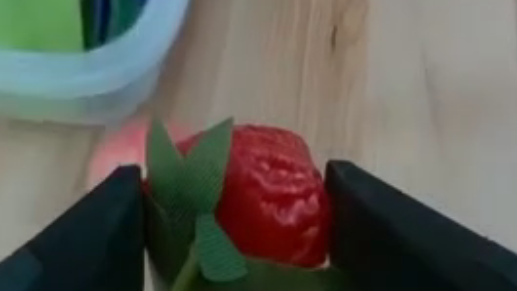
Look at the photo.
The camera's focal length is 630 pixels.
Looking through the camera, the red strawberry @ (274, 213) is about 9 centimeters away.
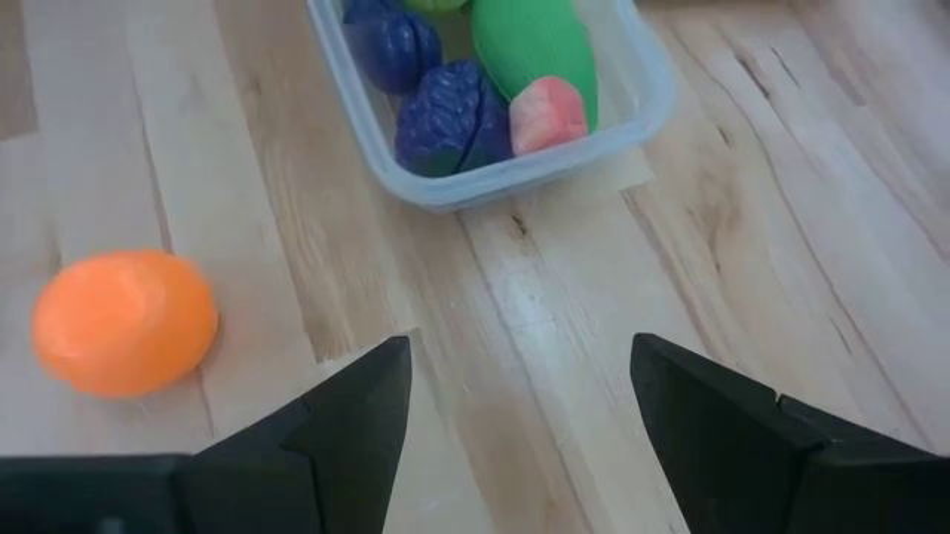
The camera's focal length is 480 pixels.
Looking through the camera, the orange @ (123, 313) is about 15 centimeters away.
